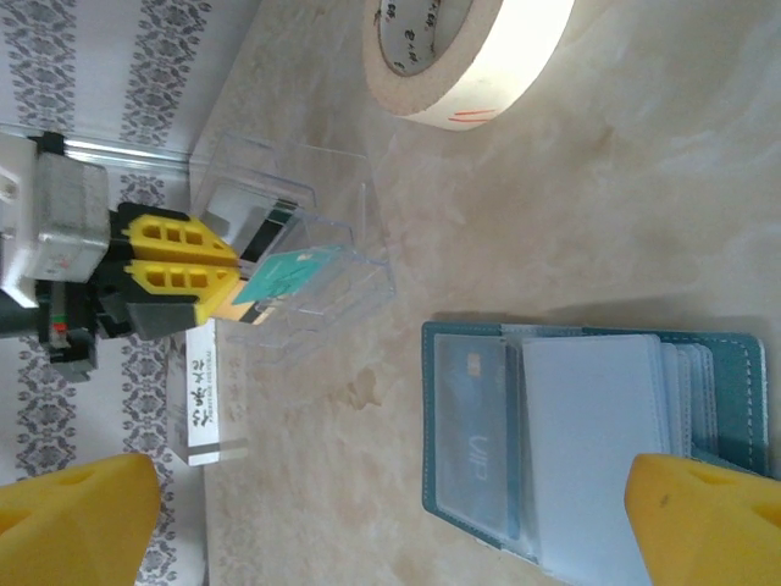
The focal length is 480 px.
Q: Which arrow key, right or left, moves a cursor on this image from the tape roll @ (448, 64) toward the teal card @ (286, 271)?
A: left
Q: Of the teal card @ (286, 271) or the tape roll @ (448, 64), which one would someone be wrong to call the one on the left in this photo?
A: the tape roll
